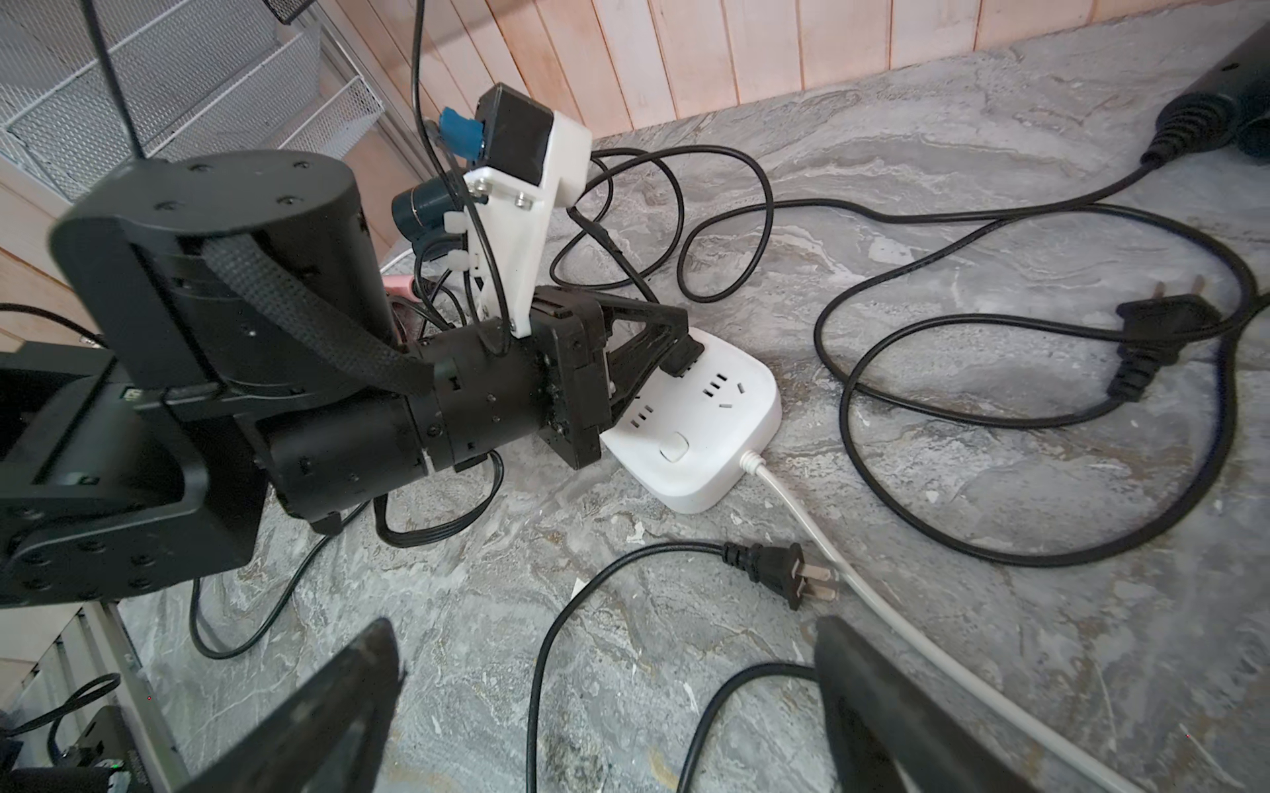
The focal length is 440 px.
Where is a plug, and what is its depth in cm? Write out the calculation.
Position in the image: (778, 568)
Edge pixels: (767, 588), (798, 544)
Size in pixels = √((798 - 767)² + (588 - 544)²) = 54 px
True size ≈ 2.5 cm
Distance from the camera = focal length · true size / size in pixels = 440 · 2.5 / 54 = 20.4 cm
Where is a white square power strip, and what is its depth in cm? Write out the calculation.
Position in the image: (703, 417)
Edge pixels: (645, 486), (753, 357)
Size in pixels = √((753 - 645)² + (486 - 357)²) = 168 px
True size ≈ 9.9 cm
Distance from the camera = focal length · true size / size in pixels = 440 · 9.9 / 168 = 25.9 cm
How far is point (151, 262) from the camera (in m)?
0.116
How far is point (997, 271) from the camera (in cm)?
26.5
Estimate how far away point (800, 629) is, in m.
0.216
